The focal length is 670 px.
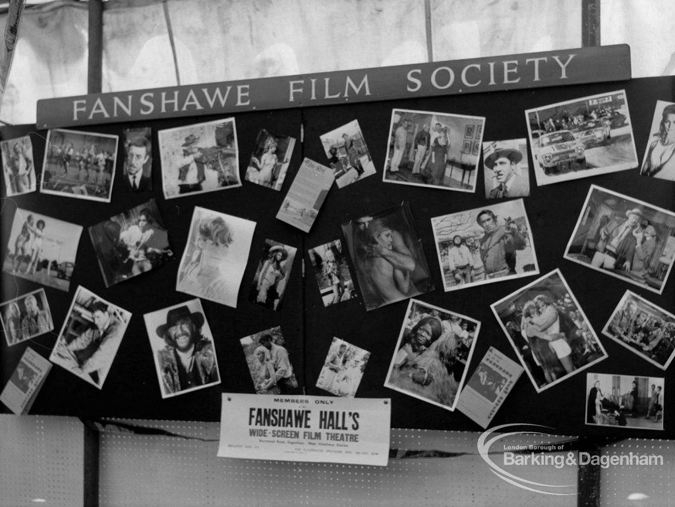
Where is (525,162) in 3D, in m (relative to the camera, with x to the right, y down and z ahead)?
(0.46, -0.22, 1.64)

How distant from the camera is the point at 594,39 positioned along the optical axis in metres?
1.73

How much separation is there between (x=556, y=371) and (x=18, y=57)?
1.82m

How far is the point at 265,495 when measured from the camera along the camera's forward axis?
6.09 feet

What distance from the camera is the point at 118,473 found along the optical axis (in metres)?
1.96

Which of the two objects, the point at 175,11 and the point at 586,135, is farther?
the point at 175,11

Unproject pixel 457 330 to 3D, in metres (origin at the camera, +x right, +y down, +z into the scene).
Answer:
(0.30, 0.19, 1.68)

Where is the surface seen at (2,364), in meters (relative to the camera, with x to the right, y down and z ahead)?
(-1.00, 0.33, 2.01)

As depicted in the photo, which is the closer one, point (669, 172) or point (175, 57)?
point (669, 172)

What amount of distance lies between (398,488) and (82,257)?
110 centimetres

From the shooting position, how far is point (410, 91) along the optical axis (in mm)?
1716

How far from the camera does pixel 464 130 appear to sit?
1681 millimetres

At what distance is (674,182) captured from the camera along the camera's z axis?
1551mm

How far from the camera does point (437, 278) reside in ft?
5.57

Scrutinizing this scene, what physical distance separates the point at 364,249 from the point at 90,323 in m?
0.83

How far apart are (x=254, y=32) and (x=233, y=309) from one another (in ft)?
2.62

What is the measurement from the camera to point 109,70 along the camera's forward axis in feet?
6.64

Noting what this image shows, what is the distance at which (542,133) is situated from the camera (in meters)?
1.63

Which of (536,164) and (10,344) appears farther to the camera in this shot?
(10,344)

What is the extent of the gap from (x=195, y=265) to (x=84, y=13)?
2.84 ft

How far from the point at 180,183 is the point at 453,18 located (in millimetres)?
872
